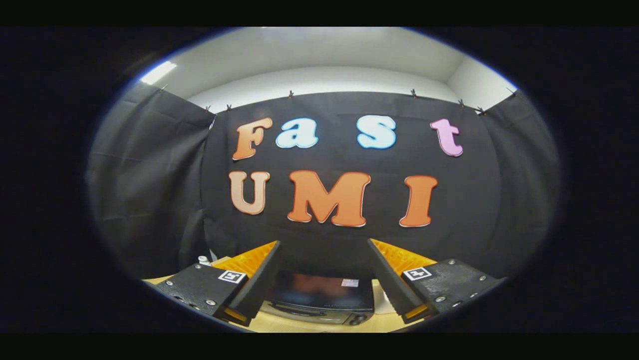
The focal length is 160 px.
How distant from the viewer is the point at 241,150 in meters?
0.926

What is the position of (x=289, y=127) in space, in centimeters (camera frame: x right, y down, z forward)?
(-19.2, -38.2, 86.0)

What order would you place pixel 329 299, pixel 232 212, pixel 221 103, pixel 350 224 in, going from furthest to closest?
pixel 221 103, pixel 232 212, pixel 350 224, pixel 329 299

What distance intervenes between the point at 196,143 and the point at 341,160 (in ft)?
3.519

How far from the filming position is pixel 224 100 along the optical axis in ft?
5.304

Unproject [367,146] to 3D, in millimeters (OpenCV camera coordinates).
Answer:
(209, -219, 747)

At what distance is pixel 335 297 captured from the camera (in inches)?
16.82

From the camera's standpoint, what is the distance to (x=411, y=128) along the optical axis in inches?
27.77

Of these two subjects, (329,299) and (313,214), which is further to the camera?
(313,214)

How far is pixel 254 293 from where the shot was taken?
2.68 inches

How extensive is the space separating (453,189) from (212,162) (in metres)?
1.492

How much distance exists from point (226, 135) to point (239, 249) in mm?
901

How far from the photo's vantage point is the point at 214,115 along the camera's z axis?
1.022 meters

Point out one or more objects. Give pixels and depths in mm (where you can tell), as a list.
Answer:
- toaster oven (319, 297): 435 mm
- light wooden table (299, 325)

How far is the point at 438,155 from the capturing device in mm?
659

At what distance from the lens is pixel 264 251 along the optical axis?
4.79 inches

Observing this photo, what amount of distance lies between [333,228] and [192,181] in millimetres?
1027

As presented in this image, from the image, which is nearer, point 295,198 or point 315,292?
point 315,292
